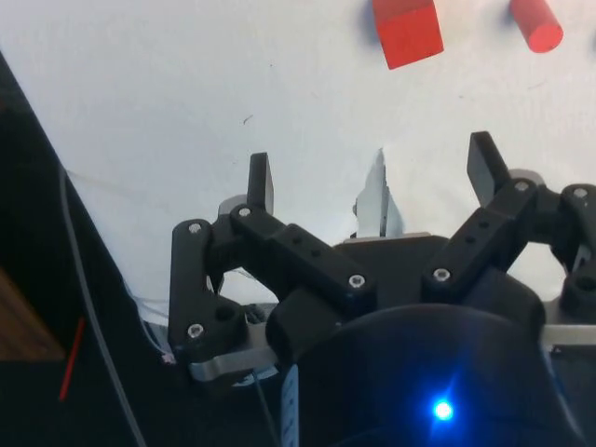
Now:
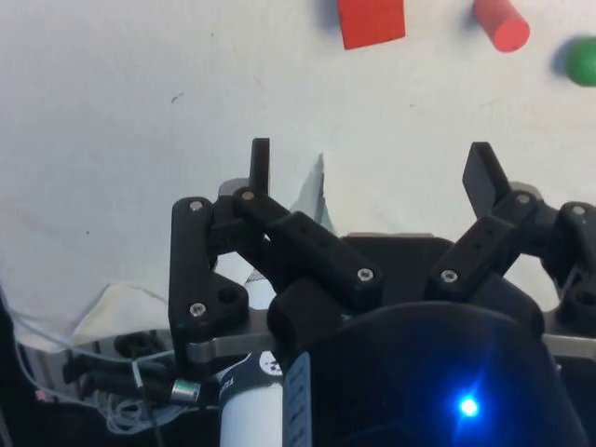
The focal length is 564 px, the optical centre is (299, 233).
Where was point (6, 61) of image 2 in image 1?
[104, 109]
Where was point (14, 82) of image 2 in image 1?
[113, 124]
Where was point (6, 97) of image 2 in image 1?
[108, 136]
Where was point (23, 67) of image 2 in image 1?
[118, 112]
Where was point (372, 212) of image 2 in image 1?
[435, 192]
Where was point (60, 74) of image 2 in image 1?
[149, 114]
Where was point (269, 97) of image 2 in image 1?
[327, 108]
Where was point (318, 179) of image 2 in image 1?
[381, 170]
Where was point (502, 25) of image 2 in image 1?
[536, 30]
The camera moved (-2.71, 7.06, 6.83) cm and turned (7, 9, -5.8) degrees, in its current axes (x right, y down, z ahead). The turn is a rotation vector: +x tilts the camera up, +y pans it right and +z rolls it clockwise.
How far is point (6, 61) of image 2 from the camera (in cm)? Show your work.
In image 1: (104, 109)
Lens distortion: small
With the camera's turn undone = (104, 109) rotated by (-7, -9, 5.8) degrees = (15, 149)
Shift in y = 149 − 61 = 88 px
Pixels from centre = 149 − 233 = -84 px
Depth = (focal length × move down − pixels from centre × move ahead) ÷ shift = (564 × 7.06 − (-84) × 6.83) ÷ 88 = (3981.84 − (-573.72)) ÷ 88 = 4555.56 ÷ 88 = 51.8 cm
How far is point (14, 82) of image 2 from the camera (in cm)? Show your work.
In image 1: (113, 124)
Lens distortion: small
With the camera's turn undone = (113, 124) rotated by (-7, -9, 5.8) degrees = (23, 166)
Shift in y = 166 − 82 = 84 px
Pixels from centre = 166 − 233 = -67 px
Depth = (focal length × move down − pixels from centre × move ahead) ÷ shift = (564 × 7.06 − (-67) × 6.83) ÷ 84 = (3981.84 − (-457.61)) ÷ 84 = 4439.45 ÷ 84 = 52.9 cm
